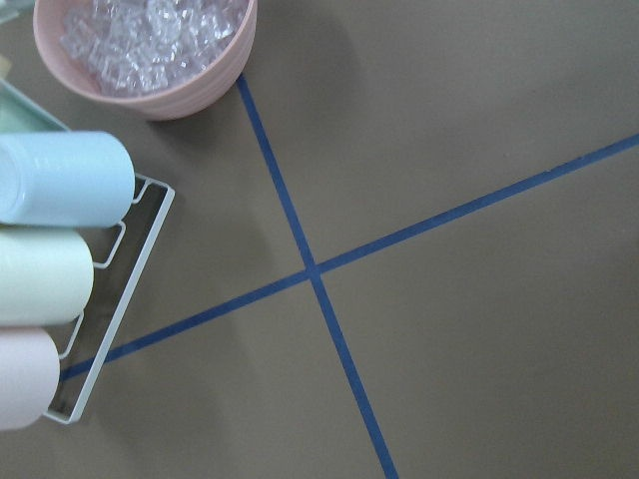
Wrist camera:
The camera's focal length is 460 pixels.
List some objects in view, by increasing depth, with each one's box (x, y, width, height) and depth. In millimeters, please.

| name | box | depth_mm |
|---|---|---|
| light blue cup | [0, 132, 135, 96] | 310 |
| pink bowl | [33, 0, 225, 120] | 406 |
| white wire rack | [0, 78, 175, 346] | 432 |

